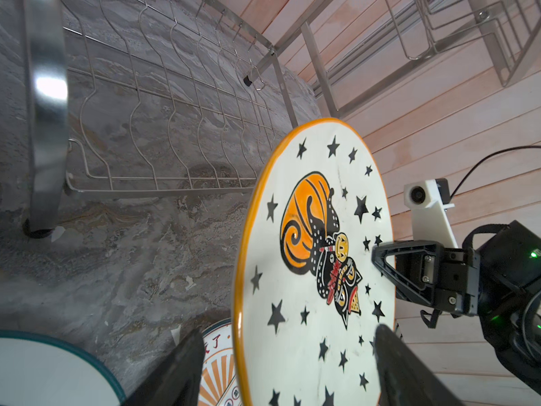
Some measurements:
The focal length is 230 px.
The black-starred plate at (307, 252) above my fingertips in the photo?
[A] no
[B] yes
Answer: B
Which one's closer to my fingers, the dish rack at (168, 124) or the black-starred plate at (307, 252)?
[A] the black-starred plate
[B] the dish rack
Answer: A
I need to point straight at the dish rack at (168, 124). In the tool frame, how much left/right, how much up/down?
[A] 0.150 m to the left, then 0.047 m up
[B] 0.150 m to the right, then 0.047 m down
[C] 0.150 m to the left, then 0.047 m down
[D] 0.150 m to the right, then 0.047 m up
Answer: A
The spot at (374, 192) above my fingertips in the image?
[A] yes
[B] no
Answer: A
